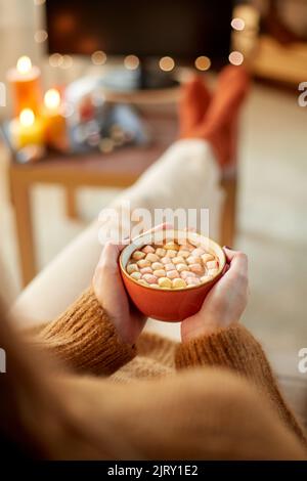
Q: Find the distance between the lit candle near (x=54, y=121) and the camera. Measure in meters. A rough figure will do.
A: The camera is 1.96 m from the lit candle near (x=54, y=121).
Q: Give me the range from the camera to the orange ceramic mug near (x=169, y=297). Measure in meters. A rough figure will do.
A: Roughly 1.05 m.
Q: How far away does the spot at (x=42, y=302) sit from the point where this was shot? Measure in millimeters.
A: 1317 mm or so.
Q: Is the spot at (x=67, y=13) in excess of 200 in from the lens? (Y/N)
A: N.
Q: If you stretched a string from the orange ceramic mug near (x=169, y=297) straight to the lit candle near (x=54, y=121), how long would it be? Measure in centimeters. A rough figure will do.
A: That's roughly 98 cm.
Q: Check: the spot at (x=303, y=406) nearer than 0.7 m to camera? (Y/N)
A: N.
